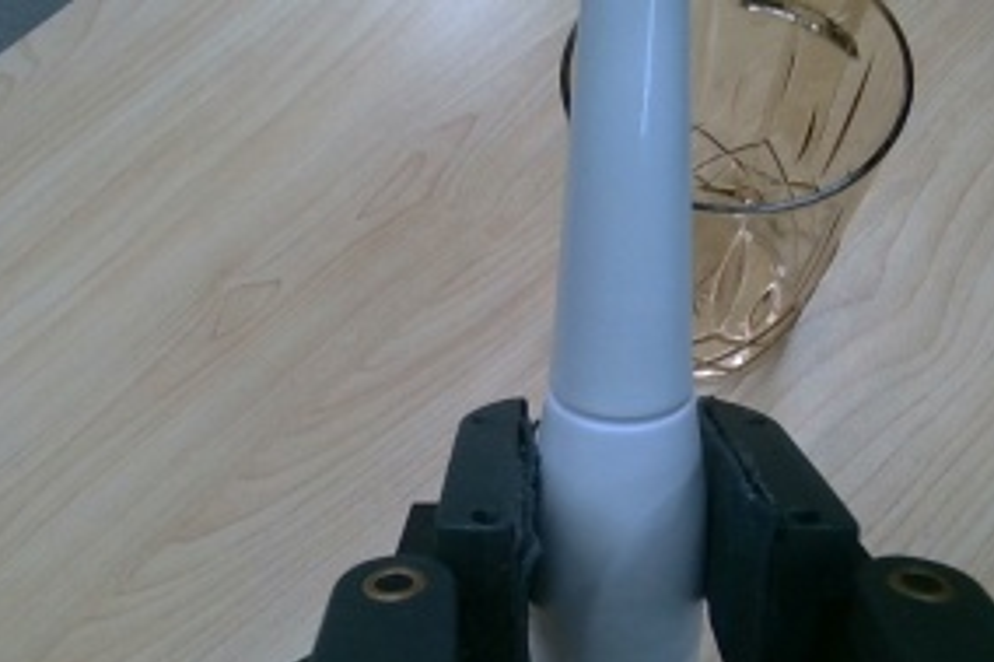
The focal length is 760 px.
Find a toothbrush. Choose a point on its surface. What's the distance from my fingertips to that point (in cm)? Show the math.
Where the fingertips would meet: pixel (600, 471), depth ≈ 11.4 cm
Toothbrush: pixel (614, 618), depth ≈ 9.6 cm
Forward = object depth - fingertip depth = 9.6 - 11.4 = -1.8 cm
Right of the fingertips ≈ 0.0 cm
Down from the fingertips ≈ 1.8 cm
Distance = sqrt(forward^2 + right^2 + down^2) = sqrt((-1.8)^2 + 0.0^2 + 1.8^2) = 2.5 cm
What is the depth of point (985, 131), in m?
0.271
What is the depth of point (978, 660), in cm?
6.2
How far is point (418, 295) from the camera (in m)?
0.271
